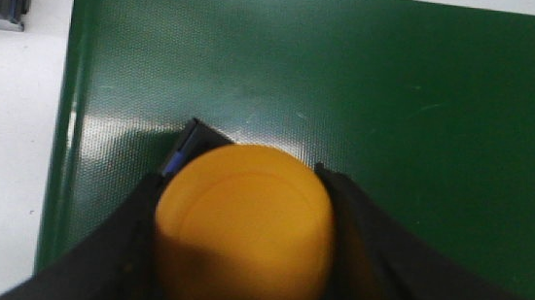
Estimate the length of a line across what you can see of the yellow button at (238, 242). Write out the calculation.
Real size ≈ 3.9 cm
Opposite edges: (155, 242), (333, 242)
Size in pixels = 333 − 155 = 178 px
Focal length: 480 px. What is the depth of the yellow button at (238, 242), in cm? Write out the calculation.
Depth = focal length × real size ÷ size in pixels = 480 × 3.9 ÷ 178 = 10.5 cm
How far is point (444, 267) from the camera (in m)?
0.08
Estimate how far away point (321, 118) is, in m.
0.19
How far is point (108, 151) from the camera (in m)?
0.17
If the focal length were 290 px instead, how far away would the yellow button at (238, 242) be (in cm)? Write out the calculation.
Depth = focal length × real size ÷ size in pixels = 290 × 3.9 ÷ 178 = 6.4 cm
